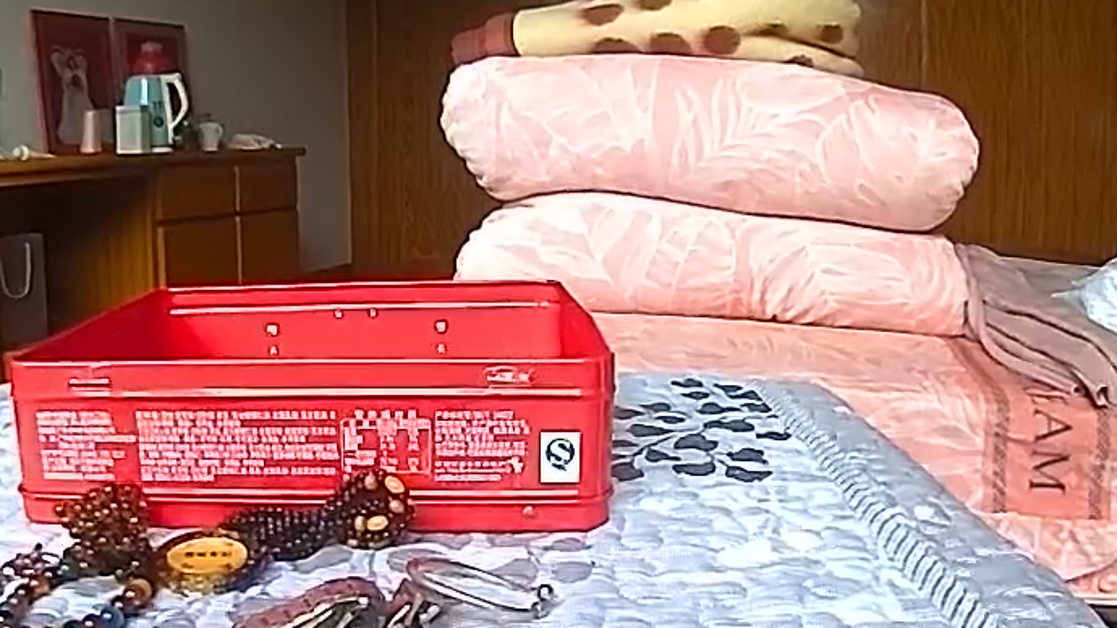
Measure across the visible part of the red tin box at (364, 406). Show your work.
Real size ≈ 24.0 cm
Opposite edges: (11, 401), (610, 410)
Apparent size = sqrt((610 - 11)^2 + (410 - 401)^2) = 599 px
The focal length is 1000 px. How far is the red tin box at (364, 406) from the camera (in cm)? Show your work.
Depth = focal length * real size / apparent size = 1000 * 24.0 / 599 = 40.1 cm
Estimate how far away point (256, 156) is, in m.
2.971
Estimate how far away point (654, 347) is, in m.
1.037
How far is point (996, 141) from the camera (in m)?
3.058
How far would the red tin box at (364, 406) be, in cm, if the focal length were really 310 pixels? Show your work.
Depth = focal length * real size / apparent size = 310 * 24.0 / 599 = 12.4 cm
